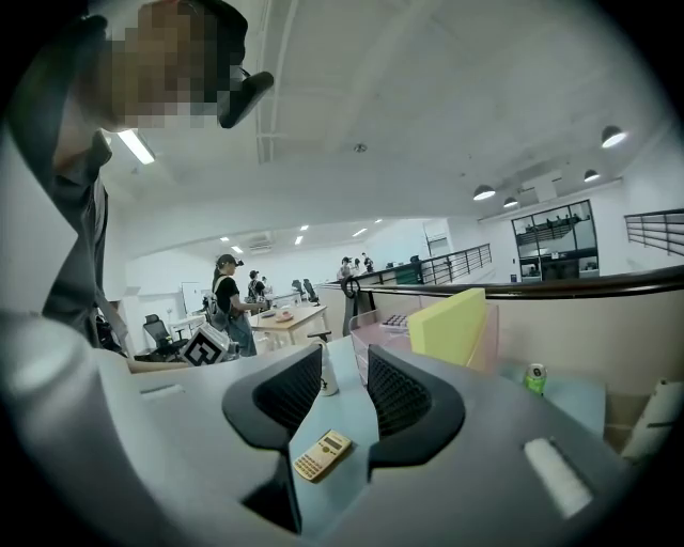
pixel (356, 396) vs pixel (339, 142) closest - pixel (356, 396)
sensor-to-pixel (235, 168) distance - 7.7ft
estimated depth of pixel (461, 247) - 15.3ft
